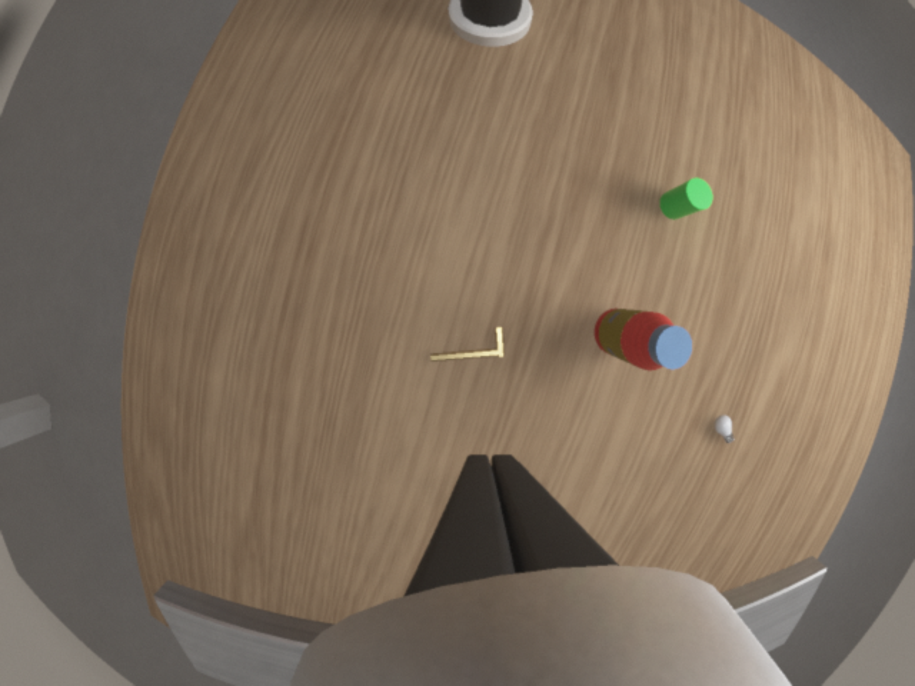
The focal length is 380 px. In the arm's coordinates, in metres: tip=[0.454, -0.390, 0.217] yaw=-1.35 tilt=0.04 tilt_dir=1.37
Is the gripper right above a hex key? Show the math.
Hex key: at (473, 353)
Where the gripper would land: (479, 360)
Gap right in the image ~ -0.006 m
Gap up in the image ~ 0.007 m
Image right, in the arm's axes = (cos(yaw), sin(yaw)) = (cos(-1.35), sin(-1.35)) = (0.219, -0.976)
Image up, in the arm's axes = (-sin(yaw), cos(yaw)) = (0.976, 0.219)
Move = gap right * image right + gap up * image up = -0.006 * (0.219, -0.976) + 0.007 * (0.976, 0.219) = (0.006, 0.007) m
Target = tip + move = (0.454, -0.390) + (0.006, 0.007) = (0.460, -0.383) m
Length of the move = sqrt(0.006**2 + 0.007**2) = 0.009 m
Lined up (within 0.02 m)? 0.009 < 0.02, so yes
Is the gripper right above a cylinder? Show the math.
Cylinder: at (686, 199)
Where the gripper would land: (479, 360)
Gap right in the image ~ 0.184 m
Gap up in the image ~ 0.152 m
Image right, in the arm's axes = (cos(yaw), sin(yaw)) = (cos(-1.35), sin(-1.35)) = (0.219, -0.976)
Image up, in the arm's axes = (-sin(yaw), cos(yaw)) = (0.976, 0.219)
Move = gap right * image right + gap up * image up = 0.184 * (0.219, -0.976) + 0.152 * (0.976, 0.219) = (0.189, -0.146) m
Target = tip + move = (0.454, -0.390) + (0.189, -0.146) = (0.643, -0.536) m
Length of the move = sqrt(0.189**2 + (-0.146)**2) = 0.239 m
Lined up (within 0.02 m)? 0.239 >= 0.02, so no
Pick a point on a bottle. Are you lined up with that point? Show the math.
Bottle: at (642, 339)
Where the gripper would land: (479, 360)
Gap right in the image ~ 0.117 m
Gap up in the image ~ 0.031 m
Image right, in the arm's axes = (cos(yaw), sin(yaw)) = (cos(-1.35), sin(-1.35)) = (0.219, -0.976)
Image up, in the arm's axes = (-sin(yaw), cos(yaw)) = (0.976, 0.219)
Move = gap right * image right + gap up * image up = 0.117 * (0.219, -0.976) + 0.031 * (0.976, 0.219) = (0.056, -0.107) m
Target = tip + move = (0.454, -0.390) + (0.056, -0.107) = (0.510, -0.497) m
Length of the move = sqrt(0.056**2 + (-0.107)**2) = 0.121 m
Lined up (within 0.02 m)? 0.121 >= 0.02, so no
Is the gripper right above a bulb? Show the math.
Bulb: at (724, 428)
Where the gripper would land: (479, 360)
Gap right in the image ~ 0.269 m
Gap up in the image ~ -0.072 m
Image right, in the arm's axes = (cos(yaw), sin(yaw)) = (cos(-1.35), sin(-1.35)) = (0.219, -0.976)
Image up, in the arm's axes = (-sin(yaw), cos(yaw)) = (0.976, 0.219)
Move = gap right * image right + gap up * image up = 0.269 * (0.219, -0.976) + (-0.072) * (0.976, 0.219) = (-0.011, -0.278) m
Target = tip + move = (0.454, -0.390) + (-0.011, -0.278) = (0.443, -0.668) m
Length of the move = sqrt((-0.011)**2 + (-0.278)**2) = 0.278 m
Lined up (within 0.02 m)? 0.278 >= 0.02, so no
